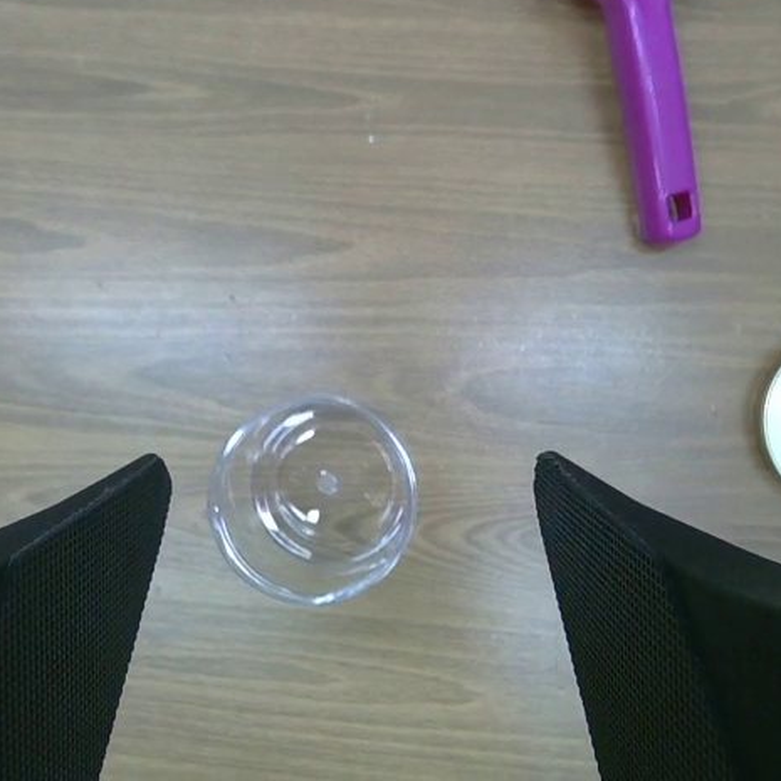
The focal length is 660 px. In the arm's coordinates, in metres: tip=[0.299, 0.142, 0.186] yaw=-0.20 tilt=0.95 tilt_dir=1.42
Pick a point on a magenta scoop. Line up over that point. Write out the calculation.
Magenta scoop: pixel (635, 0)
Spot straight below the gripper: (386, 448)
Error right in the image ≈ 0.112 m
Error up in the image ≈ 0.191 m
Image right, in the arm's axes = (cos(yaw), sin(yaw)) = (cos(-0.20), sin(-0.20)) = (0.980, -0.199)
Image up, in the arm's axes = (-sin(yaw), cos(yaw)) = (0.199, 0.980)
Move = error right × image right + error up × image up = 0.112 × (0.980, -0.199) + 0.191 × (0.199, 0.980) = (0.148, 0.165) m
Target = tip + move = (0.299, 0.142) + (0.148, 0.165) = (0.447, 0.307) m
Length of the move = √(0.148² + 0.165²) = 0.222 m
Already lined up (within 0.02 m)? 0.222 ≥ 0.02, so no
